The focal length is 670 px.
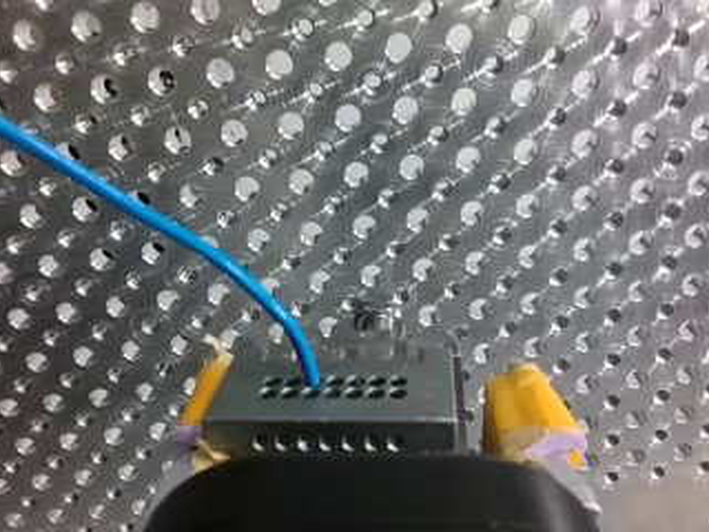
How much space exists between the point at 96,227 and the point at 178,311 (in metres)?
0.044

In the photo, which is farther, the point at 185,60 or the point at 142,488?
the point at 142,488

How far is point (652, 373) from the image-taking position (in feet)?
0.891

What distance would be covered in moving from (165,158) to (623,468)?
231 millimetres

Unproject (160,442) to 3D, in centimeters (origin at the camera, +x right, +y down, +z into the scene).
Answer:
(-8.4, 7.6, 28.8)

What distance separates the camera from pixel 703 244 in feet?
0.816

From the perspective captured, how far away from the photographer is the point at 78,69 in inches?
9.02

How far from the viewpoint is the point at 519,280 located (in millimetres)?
256

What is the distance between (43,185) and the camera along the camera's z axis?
24.6 centimetres

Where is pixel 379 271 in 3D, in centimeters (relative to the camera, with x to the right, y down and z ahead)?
(1.0, 0.2, 25.5)

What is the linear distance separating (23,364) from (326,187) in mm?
146

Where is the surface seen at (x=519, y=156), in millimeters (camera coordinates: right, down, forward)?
(59, -39, 237)

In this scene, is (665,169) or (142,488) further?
(142,488)

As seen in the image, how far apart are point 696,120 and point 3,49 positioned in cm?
23.6

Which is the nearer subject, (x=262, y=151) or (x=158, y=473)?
(x=262, y=151)

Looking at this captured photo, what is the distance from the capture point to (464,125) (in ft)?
0.764

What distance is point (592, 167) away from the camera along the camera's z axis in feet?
0.781

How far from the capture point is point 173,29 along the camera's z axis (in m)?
0.224

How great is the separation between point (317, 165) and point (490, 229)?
6.8 centimetres

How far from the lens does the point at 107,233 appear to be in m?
0.252

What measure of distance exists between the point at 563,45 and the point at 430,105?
4.7 cm
